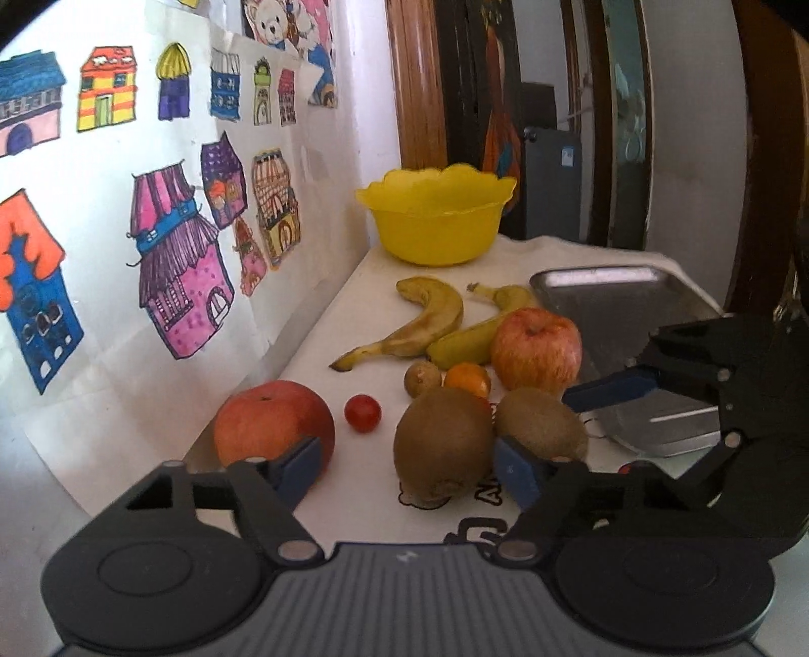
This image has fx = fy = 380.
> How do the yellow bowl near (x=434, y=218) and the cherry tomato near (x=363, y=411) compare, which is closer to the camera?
cherry tomato
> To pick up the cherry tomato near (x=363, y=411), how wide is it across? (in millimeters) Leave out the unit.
25
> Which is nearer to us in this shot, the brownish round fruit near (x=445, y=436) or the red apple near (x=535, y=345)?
brownish round fruit
